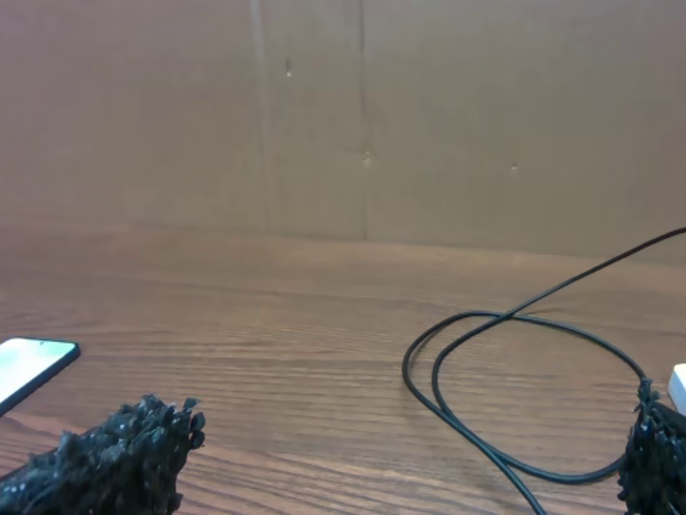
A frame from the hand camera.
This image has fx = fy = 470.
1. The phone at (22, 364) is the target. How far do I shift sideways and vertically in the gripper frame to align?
It's 0.331 m to the left and 0.174 m down.
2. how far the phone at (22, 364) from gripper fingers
It's 0.445 m.
